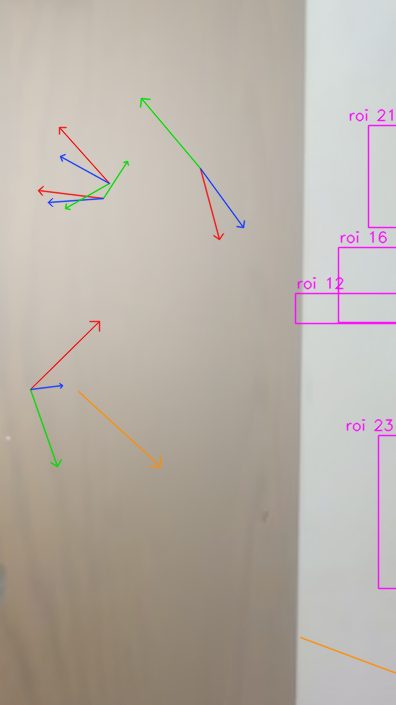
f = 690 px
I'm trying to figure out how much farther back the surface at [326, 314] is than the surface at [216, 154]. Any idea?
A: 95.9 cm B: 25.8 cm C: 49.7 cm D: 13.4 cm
D
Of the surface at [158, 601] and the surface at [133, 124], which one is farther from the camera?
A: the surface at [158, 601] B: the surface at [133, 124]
A
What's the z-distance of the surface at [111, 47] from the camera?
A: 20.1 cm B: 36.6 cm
B
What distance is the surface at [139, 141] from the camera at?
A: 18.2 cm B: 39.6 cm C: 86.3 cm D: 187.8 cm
B
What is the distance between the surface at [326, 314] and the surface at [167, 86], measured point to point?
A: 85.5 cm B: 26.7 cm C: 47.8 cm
B
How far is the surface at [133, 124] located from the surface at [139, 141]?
1.1 cm
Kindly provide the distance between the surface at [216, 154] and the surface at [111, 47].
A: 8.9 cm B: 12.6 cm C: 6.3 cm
B
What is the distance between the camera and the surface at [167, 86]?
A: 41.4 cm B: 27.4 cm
A
